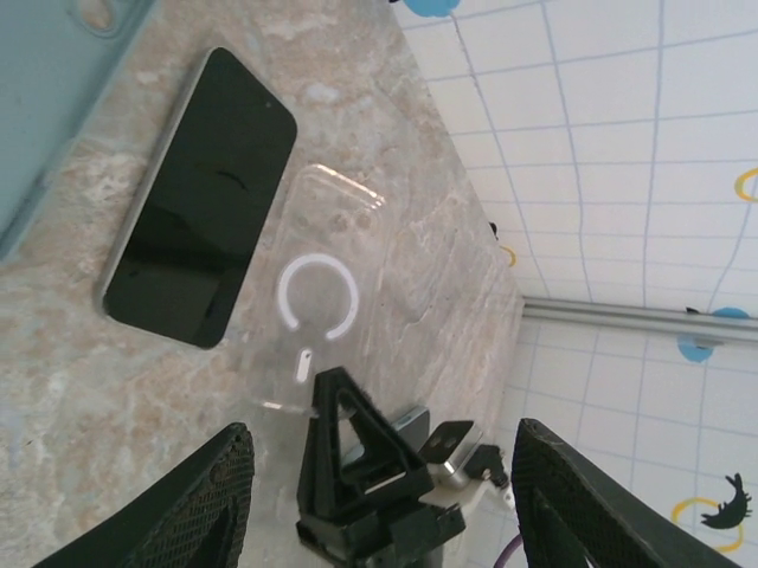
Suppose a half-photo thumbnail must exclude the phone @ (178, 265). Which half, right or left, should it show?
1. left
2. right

2.

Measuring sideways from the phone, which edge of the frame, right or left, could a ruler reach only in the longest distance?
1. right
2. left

1.

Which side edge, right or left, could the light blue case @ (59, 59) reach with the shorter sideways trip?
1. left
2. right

1.

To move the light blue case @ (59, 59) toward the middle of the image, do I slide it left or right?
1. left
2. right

2.

